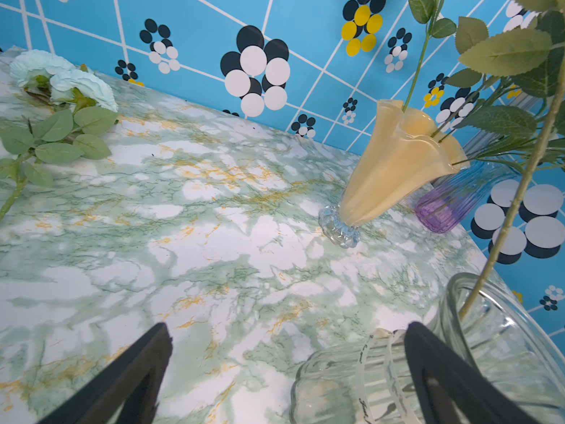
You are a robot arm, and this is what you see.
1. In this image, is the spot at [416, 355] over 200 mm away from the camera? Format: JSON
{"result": false}
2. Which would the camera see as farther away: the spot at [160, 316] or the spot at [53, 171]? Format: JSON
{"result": "spot at [53, 171]"}
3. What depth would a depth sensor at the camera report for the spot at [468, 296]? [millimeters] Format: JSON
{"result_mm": 168}
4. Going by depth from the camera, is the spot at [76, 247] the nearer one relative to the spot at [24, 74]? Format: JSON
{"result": true}
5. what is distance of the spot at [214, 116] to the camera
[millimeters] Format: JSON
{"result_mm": 536}
